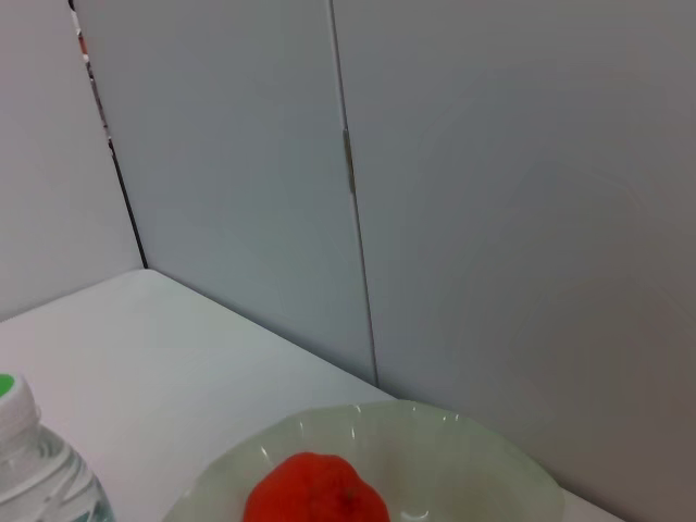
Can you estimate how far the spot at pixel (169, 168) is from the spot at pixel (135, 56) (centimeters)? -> 11.2 cm
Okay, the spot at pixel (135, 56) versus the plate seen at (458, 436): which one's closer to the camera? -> The plate seen at (458, 436)
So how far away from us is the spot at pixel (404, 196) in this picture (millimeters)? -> 446 mm
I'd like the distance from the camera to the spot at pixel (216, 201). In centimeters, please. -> 64.1 cm
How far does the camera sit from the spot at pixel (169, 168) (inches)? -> 27.0 in
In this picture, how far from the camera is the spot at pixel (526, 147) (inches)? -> 14.2 in
